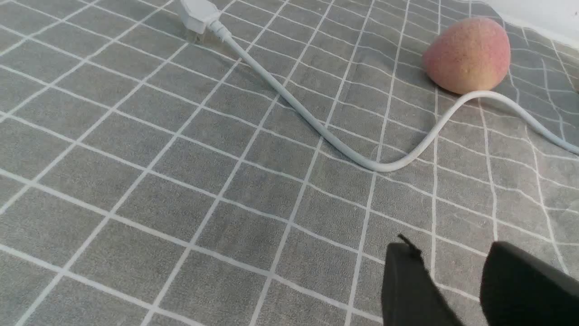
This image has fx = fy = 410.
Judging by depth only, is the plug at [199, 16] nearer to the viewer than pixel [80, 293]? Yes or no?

No

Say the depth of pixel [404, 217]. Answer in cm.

Approximately 27.7 centimetres

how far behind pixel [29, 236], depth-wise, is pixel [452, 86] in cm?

Approximately 21.8 centimetres

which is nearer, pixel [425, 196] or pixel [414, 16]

Pixel [425, 196]

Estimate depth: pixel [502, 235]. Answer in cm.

Approximately 30.0 centimetres

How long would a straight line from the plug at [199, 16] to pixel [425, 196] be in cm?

Approximately 22.8 centimetres

